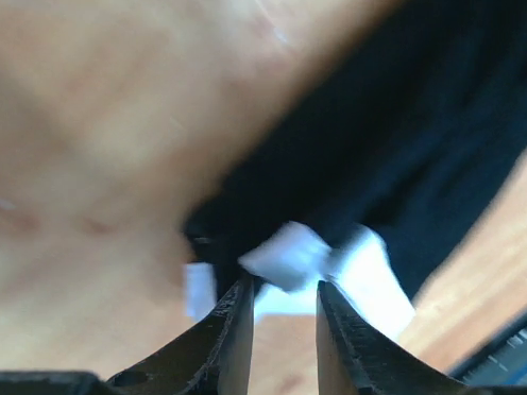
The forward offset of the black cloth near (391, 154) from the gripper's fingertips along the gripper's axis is 34 mm.
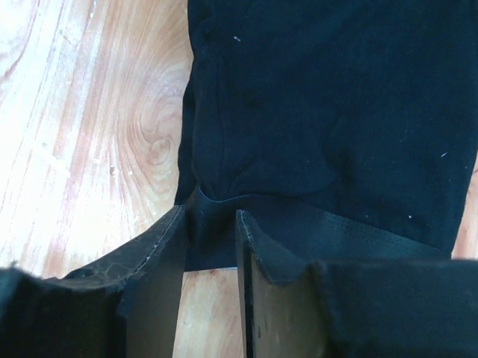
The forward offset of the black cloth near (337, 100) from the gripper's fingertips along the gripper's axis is 61 mm.
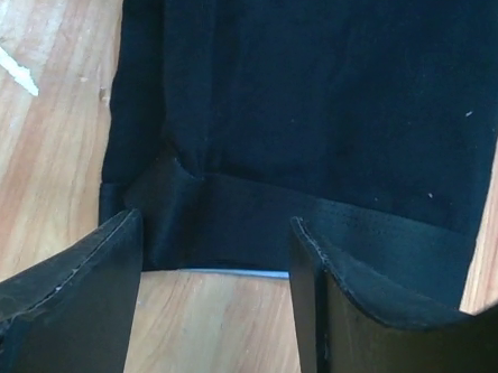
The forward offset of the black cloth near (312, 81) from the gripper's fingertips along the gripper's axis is 69 mm.
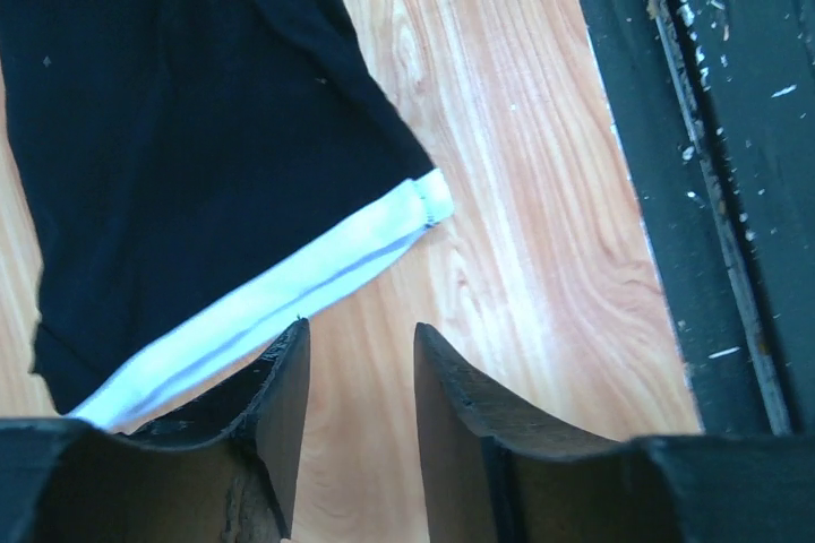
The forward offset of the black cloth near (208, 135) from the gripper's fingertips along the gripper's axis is 109 mm.
